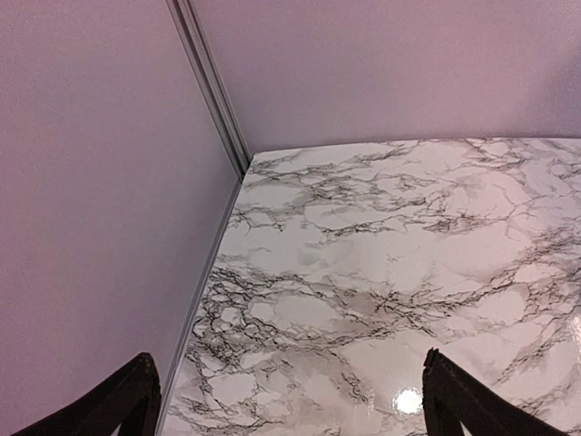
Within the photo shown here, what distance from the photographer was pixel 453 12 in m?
0.363

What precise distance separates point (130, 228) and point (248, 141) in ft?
1.119

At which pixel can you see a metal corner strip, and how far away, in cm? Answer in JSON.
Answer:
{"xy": [211, 85], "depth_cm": 51.2}

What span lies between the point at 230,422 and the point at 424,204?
1.269ft

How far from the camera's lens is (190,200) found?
46.7 cm

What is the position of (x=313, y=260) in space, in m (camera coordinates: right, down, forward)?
(0.031, 0.056, 0.419)

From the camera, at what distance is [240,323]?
376mm

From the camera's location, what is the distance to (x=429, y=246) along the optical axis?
0.388 metres

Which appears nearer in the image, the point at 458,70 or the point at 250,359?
the point at 250,359

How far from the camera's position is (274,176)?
0.559 meters

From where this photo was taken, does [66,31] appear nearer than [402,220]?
Yes

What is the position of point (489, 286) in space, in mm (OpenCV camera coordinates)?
(241, 84, 324)

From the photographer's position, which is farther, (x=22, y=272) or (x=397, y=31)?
(x=397, y=31)

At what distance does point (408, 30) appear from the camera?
404mm

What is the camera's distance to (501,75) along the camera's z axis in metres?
0.415

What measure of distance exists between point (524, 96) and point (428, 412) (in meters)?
0.580

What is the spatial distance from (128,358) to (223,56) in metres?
0.482

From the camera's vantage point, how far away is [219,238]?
492mm
